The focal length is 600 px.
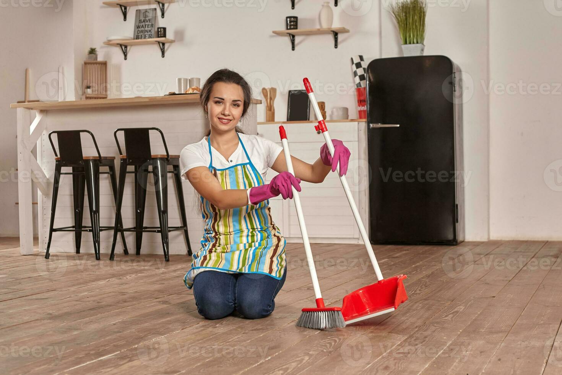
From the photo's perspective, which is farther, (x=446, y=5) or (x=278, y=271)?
(x=446, y=5)

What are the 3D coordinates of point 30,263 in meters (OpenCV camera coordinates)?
(-1.64, 0.49, 3.93)

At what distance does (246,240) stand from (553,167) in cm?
344

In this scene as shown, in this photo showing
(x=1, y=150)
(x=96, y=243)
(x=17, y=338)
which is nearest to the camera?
(x=17, y=338)

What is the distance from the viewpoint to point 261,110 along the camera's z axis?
5.63 metres

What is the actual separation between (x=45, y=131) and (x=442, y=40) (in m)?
3.21

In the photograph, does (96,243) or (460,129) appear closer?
(96,243)

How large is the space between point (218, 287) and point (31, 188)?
9.01 feet

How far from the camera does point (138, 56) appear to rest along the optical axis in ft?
19.9

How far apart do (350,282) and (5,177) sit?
4.24 meters

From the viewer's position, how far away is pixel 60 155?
4117 millimetres

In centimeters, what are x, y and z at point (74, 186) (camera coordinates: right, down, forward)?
(-146, 0, 427)

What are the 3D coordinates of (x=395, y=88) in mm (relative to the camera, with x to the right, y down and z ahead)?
(888, -761, 4652)

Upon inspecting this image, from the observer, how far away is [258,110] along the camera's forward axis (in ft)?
18.5

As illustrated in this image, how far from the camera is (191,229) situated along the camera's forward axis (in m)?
4.12

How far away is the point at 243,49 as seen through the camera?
567 centimetres

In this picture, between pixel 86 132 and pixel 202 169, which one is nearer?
pixel 202 169

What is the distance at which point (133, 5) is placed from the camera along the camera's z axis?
6.05m

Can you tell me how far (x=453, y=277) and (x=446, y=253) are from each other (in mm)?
1093

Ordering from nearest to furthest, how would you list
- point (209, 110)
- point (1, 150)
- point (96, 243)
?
point (209, 110) < point (96, 243) < point (1, 150)

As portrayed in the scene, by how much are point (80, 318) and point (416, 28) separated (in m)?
3.52

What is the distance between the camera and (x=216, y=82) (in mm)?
2348

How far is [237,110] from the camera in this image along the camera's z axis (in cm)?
234
